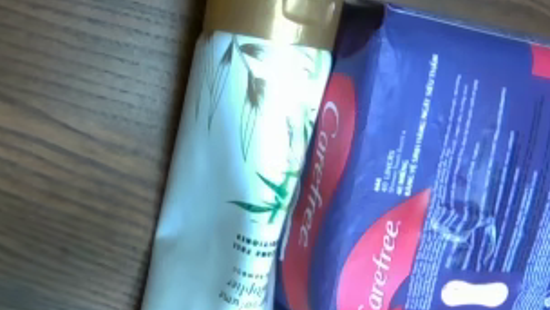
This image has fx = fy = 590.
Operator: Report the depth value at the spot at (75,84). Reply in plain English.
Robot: Relative to the camera, the spot at (75,84) sits at a depth of 22.0cm.
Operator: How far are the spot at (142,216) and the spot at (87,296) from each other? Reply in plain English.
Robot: Between the spot at (142,216) and the spot at (87,296), the distance is 4.0cm.
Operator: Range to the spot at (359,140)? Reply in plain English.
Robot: The camera sees the spot at (359,140) at a depth of 20.3cm.
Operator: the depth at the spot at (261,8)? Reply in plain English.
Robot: The z-distance from the camera to the spot at (261,8) is 19.2cm.
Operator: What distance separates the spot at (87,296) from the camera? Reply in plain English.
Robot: The camera is separated from the spot at (87,296) by 23.2cm.
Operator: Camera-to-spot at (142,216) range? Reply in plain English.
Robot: The picture puts the spot at (142,216) at a depth of 23.6cm.
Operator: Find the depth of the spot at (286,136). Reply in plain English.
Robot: The picture puts the spot at (286,136) at a depth of 20.0cm.
